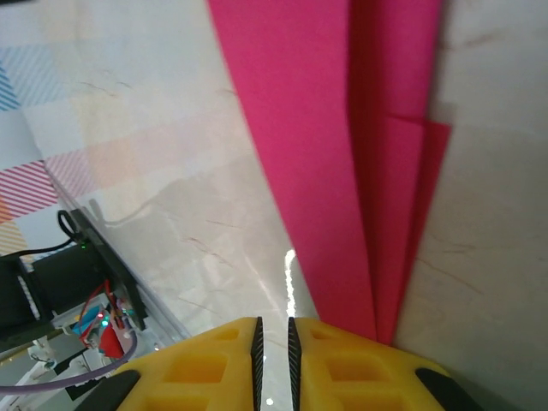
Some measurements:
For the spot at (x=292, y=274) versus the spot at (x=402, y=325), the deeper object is the spot at (x=292, y=274).
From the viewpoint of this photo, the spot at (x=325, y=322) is 86 millimeters away.
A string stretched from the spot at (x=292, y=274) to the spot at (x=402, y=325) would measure 33 millimeters.
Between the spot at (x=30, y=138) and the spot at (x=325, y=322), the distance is 633 millimeters.
